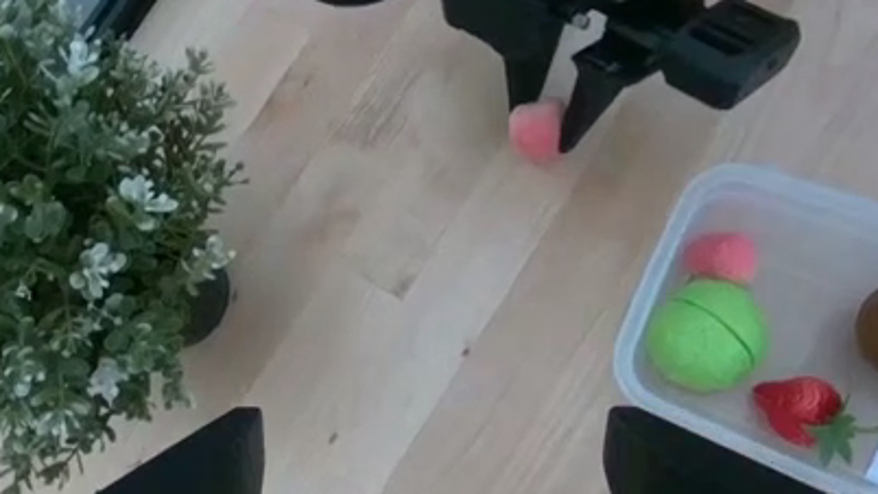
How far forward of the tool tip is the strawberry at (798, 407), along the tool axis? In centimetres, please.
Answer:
18.5
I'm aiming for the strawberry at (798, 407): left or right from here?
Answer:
right
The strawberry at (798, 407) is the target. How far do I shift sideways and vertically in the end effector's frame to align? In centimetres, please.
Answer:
right 17.8, then down 8.7
